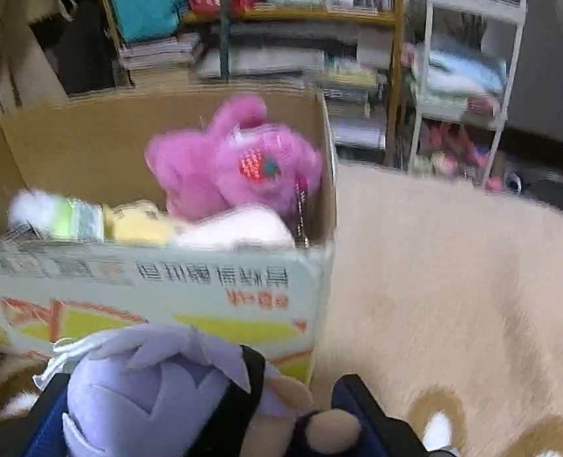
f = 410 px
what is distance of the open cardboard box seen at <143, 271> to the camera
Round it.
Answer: 15 centimeters
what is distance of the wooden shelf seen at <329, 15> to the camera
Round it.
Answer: 82 centimeters
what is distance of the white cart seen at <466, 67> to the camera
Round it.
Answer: 74 centimeters
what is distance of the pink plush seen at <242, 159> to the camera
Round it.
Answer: 20 centimeters
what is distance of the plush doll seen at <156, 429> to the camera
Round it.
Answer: 8 centimeters
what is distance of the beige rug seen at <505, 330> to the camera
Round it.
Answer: 24 centimeters
